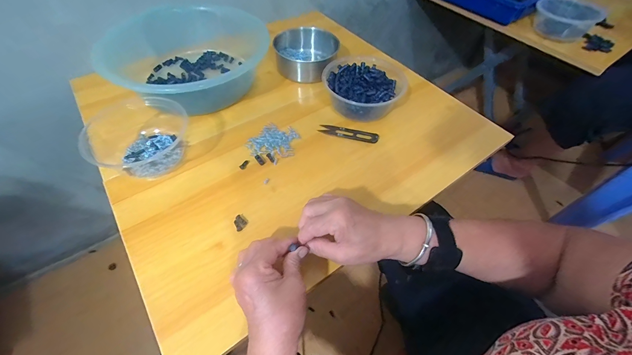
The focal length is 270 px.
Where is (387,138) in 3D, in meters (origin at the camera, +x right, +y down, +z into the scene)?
(0.117, -0.063, 0.452)

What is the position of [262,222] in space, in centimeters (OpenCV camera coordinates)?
(-7.1, 5.9, 36.3)

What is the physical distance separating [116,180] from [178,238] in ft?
0.441

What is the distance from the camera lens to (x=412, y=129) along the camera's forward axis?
1.539 feet

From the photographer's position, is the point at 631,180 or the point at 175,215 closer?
the point at 175,215

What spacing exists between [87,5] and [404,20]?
82.0 cm

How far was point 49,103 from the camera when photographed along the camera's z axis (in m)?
0.527

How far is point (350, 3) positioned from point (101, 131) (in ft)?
2.188

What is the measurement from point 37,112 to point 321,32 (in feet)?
1.857

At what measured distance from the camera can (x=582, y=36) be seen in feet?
1.893

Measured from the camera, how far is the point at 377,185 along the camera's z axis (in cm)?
40.0

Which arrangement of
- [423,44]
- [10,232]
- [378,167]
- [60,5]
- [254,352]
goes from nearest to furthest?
[254,352], [378,167], [60,5], [10,232], [423,44]

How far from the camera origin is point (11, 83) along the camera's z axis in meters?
0.487

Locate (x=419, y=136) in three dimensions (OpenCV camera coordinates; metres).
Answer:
(0.175, -0.069, 0.464)

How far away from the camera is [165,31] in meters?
0.558

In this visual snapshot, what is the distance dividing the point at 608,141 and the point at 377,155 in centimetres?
65.0

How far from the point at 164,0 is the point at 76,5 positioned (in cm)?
14.2

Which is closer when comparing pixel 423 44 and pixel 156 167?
pixel 156 167

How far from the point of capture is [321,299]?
2.441 ft

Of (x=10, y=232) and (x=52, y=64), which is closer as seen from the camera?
(x=52, y=64)

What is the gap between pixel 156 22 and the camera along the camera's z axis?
54.7 centimetres

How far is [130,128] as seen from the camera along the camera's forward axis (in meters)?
0.445

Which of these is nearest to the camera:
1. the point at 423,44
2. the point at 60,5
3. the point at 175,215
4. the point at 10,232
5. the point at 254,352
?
the point at 254,352
